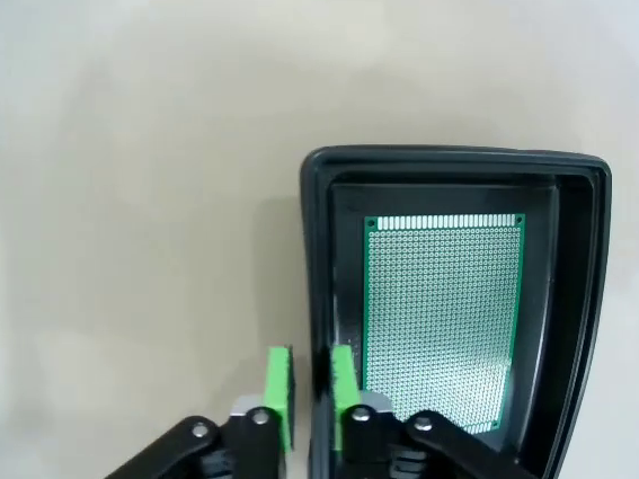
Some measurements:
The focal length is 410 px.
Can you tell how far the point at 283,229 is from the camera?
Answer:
0.169 m
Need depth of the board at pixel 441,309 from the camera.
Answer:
0.182 m
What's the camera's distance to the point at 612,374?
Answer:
0.211 m
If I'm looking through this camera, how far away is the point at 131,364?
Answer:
0.170 m
